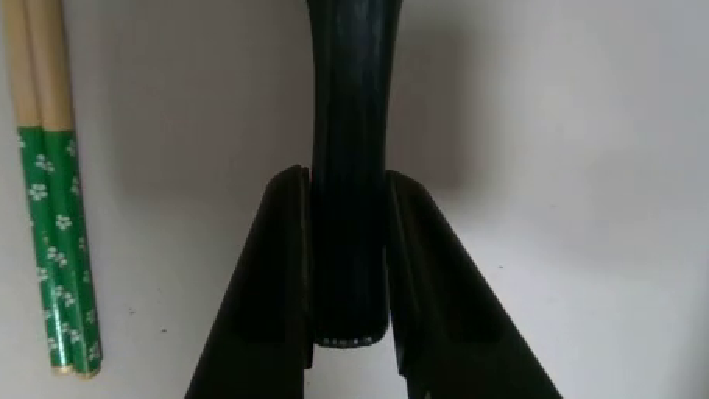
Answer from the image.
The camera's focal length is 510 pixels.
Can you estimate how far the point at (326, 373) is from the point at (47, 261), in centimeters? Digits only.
9.4

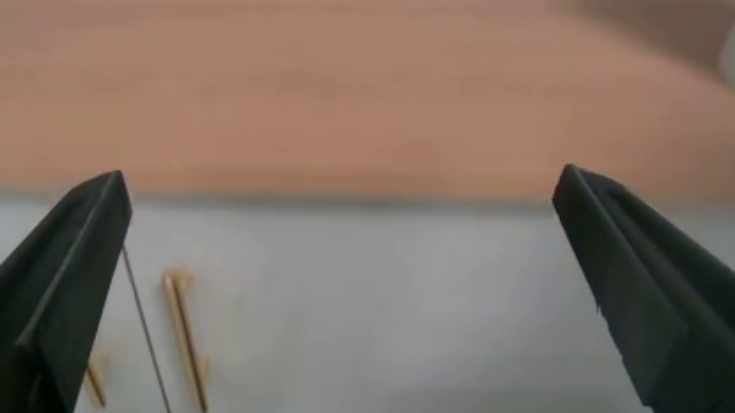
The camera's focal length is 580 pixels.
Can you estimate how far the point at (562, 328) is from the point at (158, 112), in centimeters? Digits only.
31.0

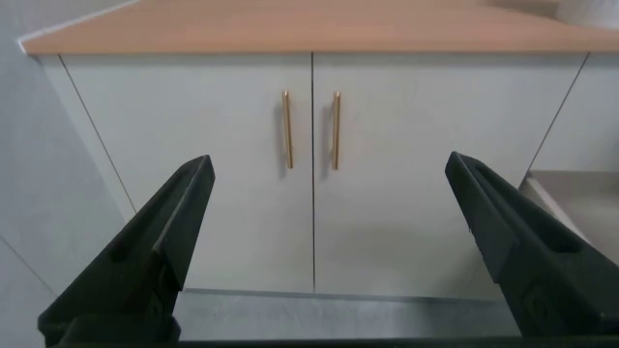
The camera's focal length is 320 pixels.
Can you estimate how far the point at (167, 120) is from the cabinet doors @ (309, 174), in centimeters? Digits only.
28.5

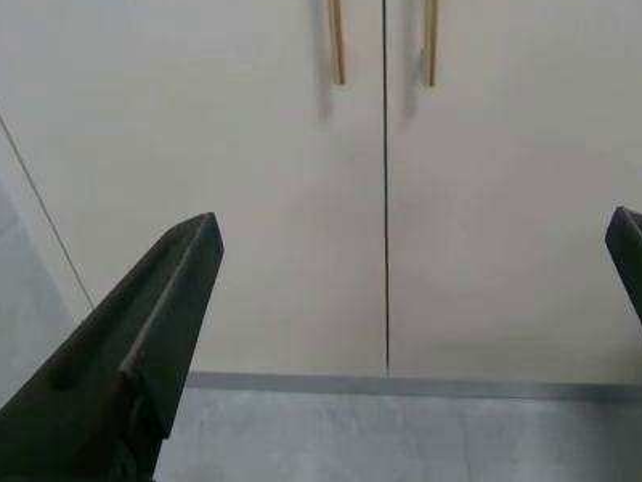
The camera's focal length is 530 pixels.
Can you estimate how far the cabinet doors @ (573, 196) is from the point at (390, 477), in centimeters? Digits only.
50.3

